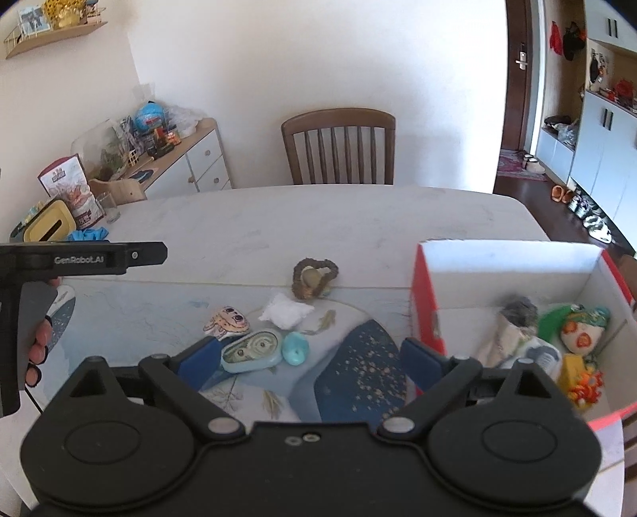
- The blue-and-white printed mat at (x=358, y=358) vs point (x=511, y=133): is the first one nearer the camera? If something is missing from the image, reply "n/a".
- Yep
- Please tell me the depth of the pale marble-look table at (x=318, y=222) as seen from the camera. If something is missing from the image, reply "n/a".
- I'd say 21.2 inches.
